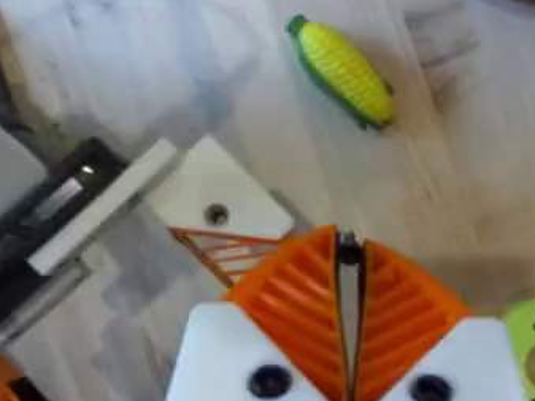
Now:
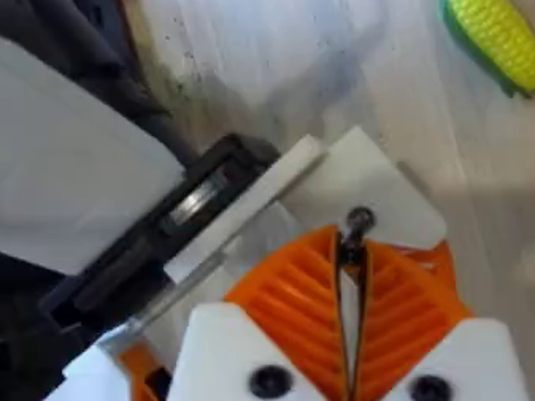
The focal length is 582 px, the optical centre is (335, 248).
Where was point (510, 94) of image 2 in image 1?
[362, 127]
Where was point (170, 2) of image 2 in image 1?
[44, 45]
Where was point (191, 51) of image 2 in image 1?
[66, 90]
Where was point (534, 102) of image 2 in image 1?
[383, 133]
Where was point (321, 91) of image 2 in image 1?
[193, 126]
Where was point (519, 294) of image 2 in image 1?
hidden
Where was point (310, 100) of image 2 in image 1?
[182, 135]
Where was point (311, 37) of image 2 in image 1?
[182, 78]
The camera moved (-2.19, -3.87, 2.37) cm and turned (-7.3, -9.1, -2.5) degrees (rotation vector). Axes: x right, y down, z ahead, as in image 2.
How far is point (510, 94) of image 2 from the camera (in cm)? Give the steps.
Match in image 1: (362, 127)
Lens distortion: small
With the camera's turn undone = (362, 127) rotated by (7.3, 9.1, 2.5) degrees = (466, 47)
Disparity in y = 47 - 94 = -47 px
Pixels from centre = 47 - 248 = -201 px
Depth = (focal length × move down - pixels from centre × move ahead) / disparity = (582 × (-3.87) - (-201) × 2.37) / (-47) = (-2252.34 - (-476.37)) / (-47) = -1775.97 / (-47) = 37.8 cm
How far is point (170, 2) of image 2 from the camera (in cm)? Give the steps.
Match in image 1: (44, 45)
Lens distortion: small
With the camera's turn undone = (44, 45) rotated by (7.3, 9.1, 2.5) degrees = (150, -37)
Disparity in y = -37 - 2 = -39 px
Pixels from centre = -37 - 248 = -285 px
Depth = (focal length × move down - pixels from centre × move ahead) / disparity = (582 × (-3.87) - (-285) × 2.37) / (-39) = (-2252.34 - (-675.45)) / (-39) = -1576.89 / (-39) = 40.4 cm
